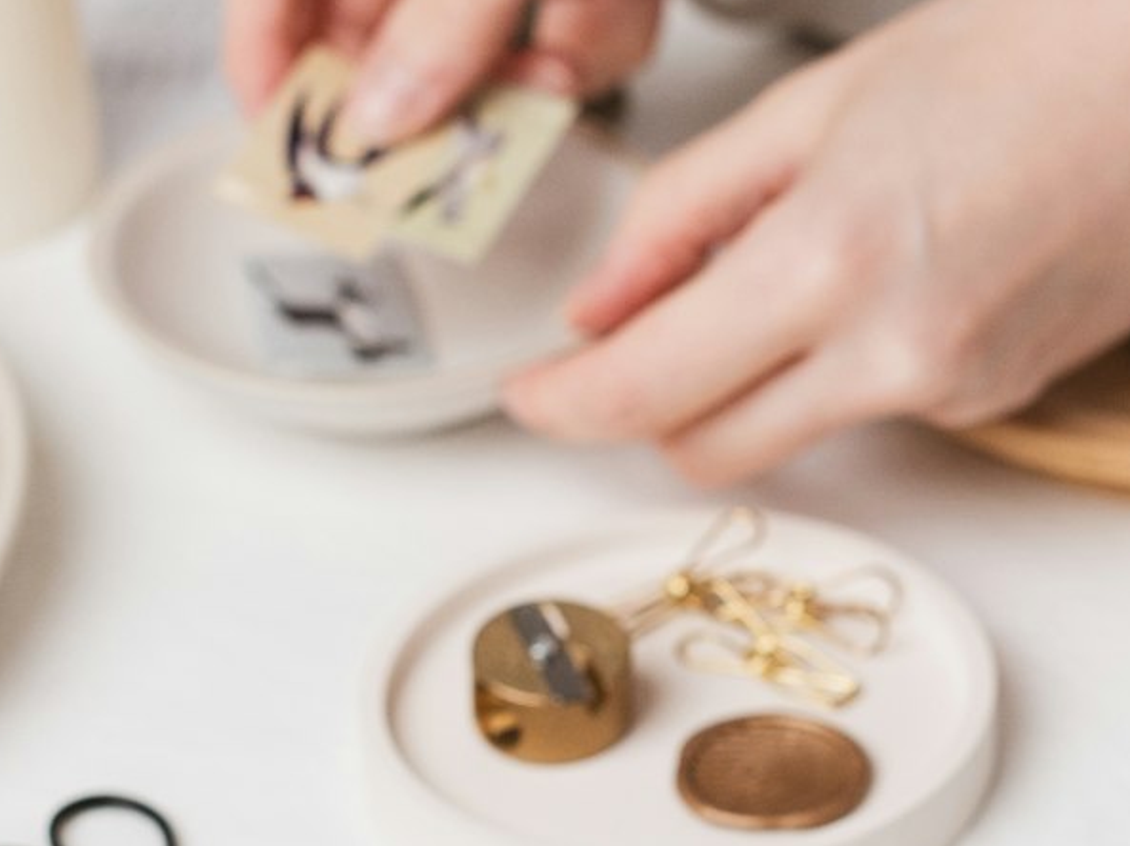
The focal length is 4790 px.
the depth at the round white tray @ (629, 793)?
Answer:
Maybe 85.6 centimeters.
